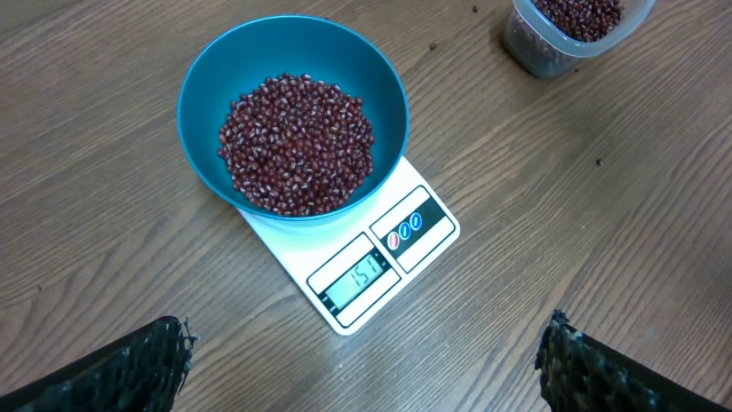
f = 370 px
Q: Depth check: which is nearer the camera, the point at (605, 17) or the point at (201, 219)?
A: Pretty sure it's the point at (201, 219).
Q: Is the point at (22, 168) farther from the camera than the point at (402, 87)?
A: Yes
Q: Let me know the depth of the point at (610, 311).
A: That's 36.9 centimetres.
